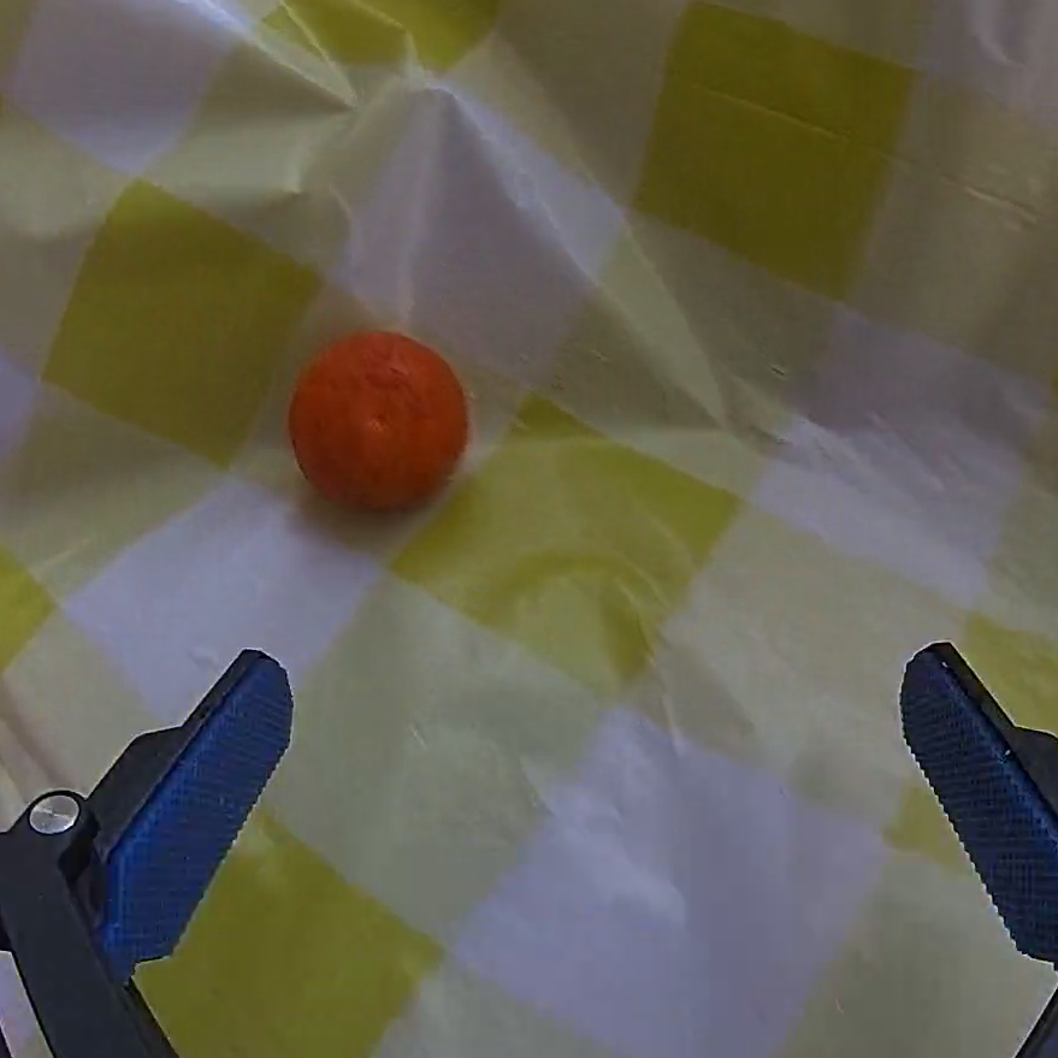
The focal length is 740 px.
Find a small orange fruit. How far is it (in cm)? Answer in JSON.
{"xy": [377, 420], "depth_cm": 14.2}
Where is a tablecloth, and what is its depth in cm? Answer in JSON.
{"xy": [834, 155], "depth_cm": 15.3}
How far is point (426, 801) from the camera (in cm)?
12.1
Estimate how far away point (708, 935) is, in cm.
10.6
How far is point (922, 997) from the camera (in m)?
0.09
